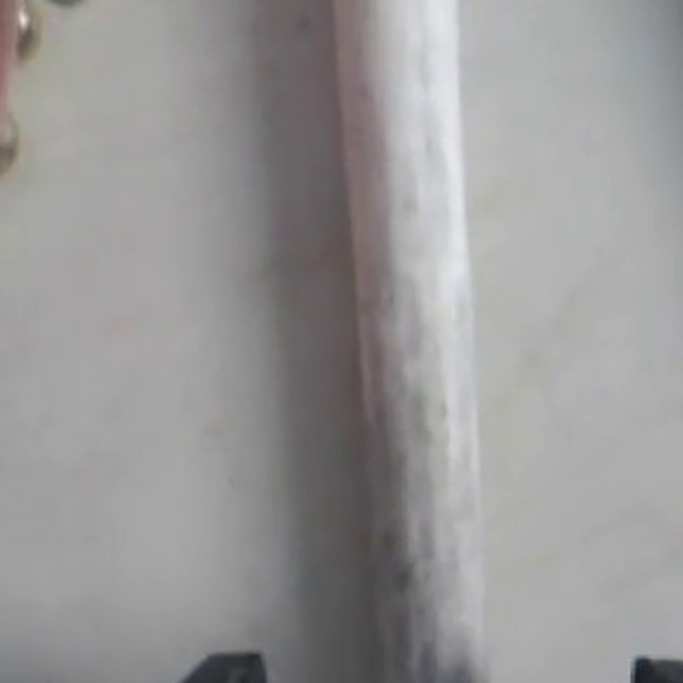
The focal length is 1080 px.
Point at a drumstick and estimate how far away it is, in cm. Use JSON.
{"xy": [396, 14], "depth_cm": 12.5}
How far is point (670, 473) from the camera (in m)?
0.14
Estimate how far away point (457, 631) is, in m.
0.14
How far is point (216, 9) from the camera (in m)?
0.13
